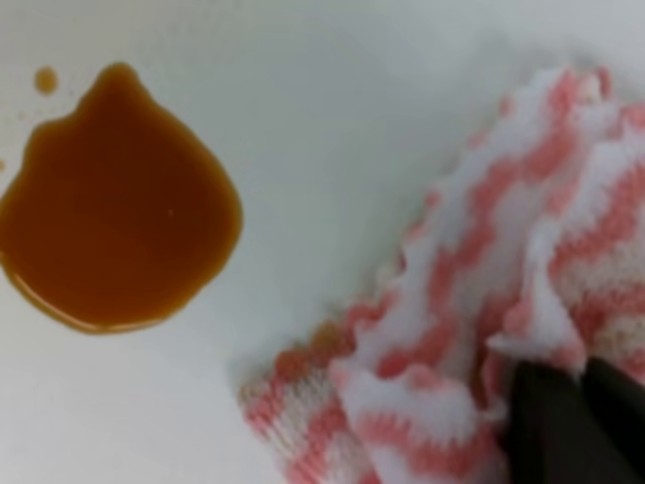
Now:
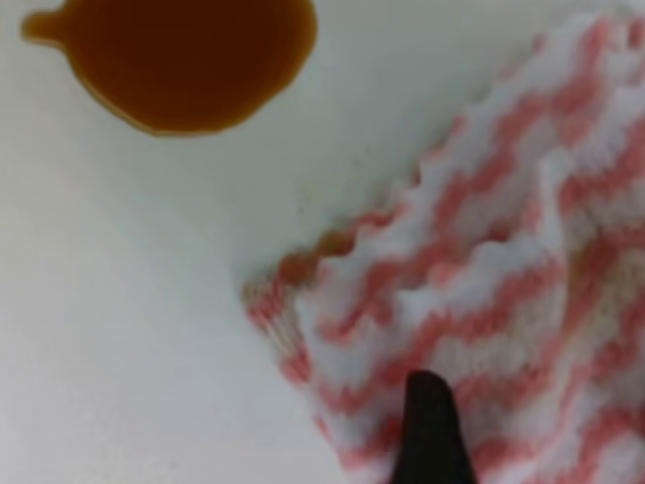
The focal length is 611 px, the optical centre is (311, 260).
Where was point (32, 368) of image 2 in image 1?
out of view
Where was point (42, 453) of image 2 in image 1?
out of view
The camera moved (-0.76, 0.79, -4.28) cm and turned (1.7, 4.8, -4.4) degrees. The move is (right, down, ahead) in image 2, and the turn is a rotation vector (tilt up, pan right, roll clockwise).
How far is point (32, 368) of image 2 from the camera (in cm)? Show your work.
In image 1: out of view, so can't triangulate
Depth ≈ 15.6 cm
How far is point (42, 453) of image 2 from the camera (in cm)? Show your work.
In image 1: out of view, so can't triangulate
Depth ≈ 15.6 cm
